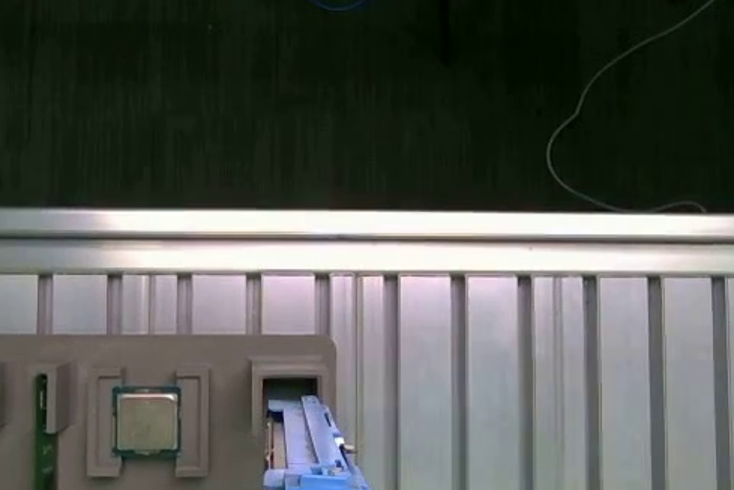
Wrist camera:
Teleop here, how wide is the processor chip at (146, 412) so I can set the jaws? No need to be exact.
Around 34 mm.
What depth does the camera see the processor chip at (146, 412) at? No need to be exact.
Around 315 mm.
